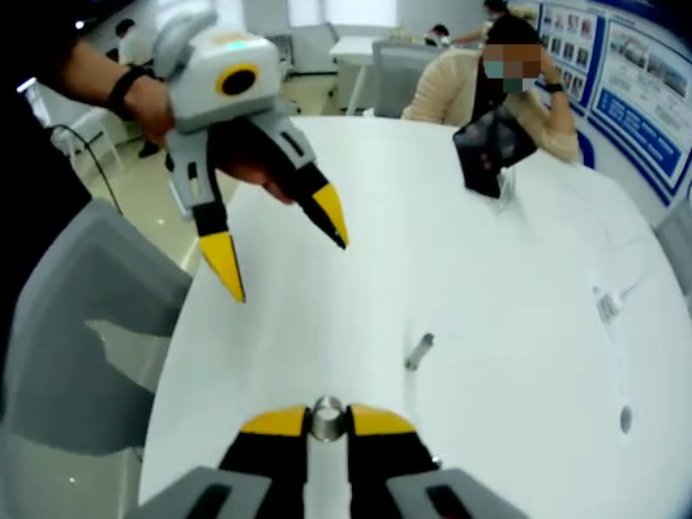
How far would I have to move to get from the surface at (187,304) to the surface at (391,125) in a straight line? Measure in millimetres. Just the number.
549
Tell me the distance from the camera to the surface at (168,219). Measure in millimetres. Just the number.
1550
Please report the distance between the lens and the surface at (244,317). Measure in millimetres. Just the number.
269
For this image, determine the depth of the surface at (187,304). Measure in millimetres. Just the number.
275
